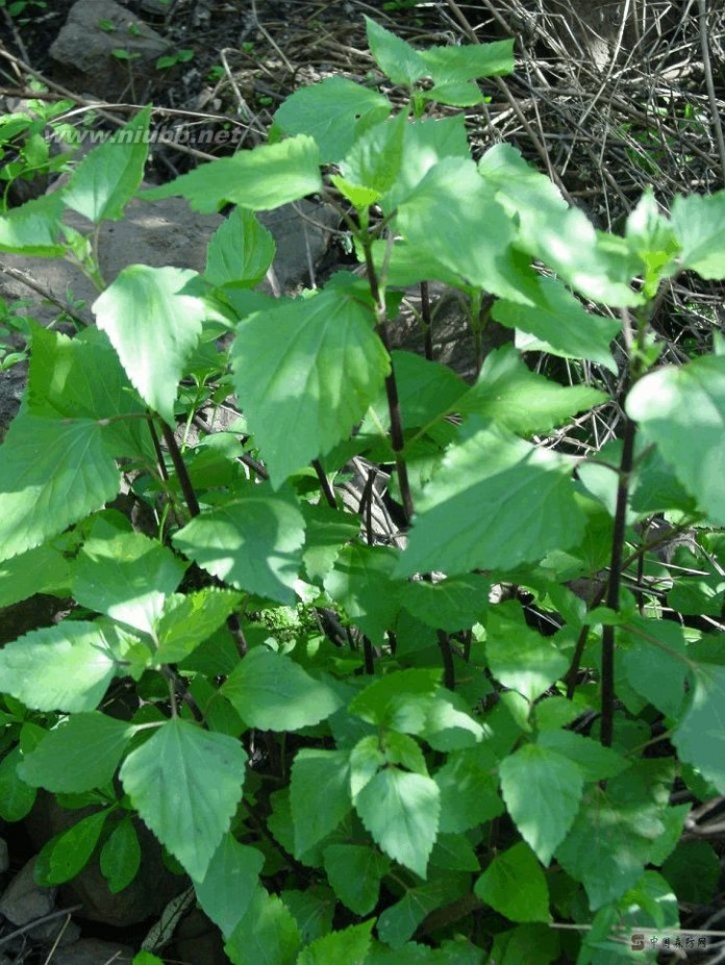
| point [208, 819] depth from viewpoint | 684 millimetres |
| Distance (point [164, 554], the broad green leaf at [306, 375]) | 138 millimetres |
| the broad green leaf at [306, 375] distance from lens | 667 millimetres |
| point [164, 554] depth | 745 millimetres |
| direct distance point [63, 743]–point [223, 525] | 136 millimetres |
